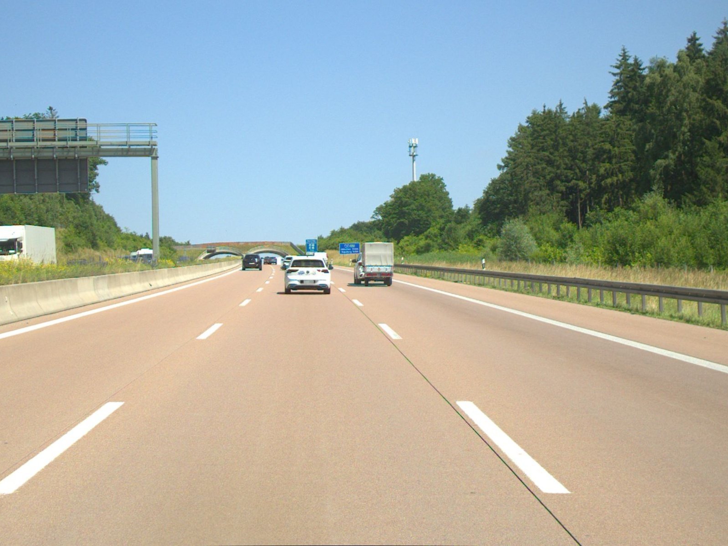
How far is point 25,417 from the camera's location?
14.4 metres

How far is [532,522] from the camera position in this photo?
8.92 metres

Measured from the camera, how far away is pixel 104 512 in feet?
30.0

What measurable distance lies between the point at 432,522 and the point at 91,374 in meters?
10.9

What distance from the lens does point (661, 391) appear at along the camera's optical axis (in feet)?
56.8

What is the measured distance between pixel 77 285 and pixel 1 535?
34.8 metres

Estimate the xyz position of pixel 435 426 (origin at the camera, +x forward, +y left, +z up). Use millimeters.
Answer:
(13735, -628, -1344)

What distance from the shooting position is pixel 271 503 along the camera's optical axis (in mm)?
9578

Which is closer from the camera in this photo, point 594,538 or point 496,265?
point 594,538

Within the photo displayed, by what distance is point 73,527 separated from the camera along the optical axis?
861 centimetres

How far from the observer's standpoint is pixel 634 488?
1021 cm

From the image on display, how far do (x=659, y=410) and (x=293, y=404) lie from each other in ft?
11.8

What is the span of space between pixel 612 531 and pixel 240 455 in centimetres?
386

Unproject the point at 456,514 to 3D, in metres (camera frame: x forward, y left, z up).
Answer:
(9.15, -0.54, -1.41)

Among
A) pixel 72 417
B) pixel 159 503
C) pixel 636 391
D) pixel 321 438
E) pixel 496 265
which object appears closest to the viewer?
pixel 159 503

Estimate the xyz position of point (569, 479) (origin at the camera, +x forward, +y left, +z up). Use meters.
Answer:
(10.57, -1.39, -1.39)

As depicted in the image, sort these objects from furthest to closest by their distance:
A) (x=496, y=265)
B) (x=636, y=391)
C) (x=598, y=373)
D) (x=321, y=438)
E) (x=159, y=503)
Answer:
(x=496, y=265) > (x=598, y=373) > (x=636, y=391) > (x=321, y=438) > (x=159, y=503)

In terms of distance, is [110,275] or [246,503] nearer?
[246,503]

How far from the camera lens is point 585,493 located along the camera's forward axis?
10.0m

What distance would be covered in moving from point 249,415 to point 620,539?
672 cm

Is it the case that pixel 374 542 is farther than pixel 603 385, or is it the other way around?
pixel 603 385

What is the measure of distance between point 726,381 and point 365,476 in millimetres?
9003

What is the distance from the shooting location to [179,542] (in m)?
8.12
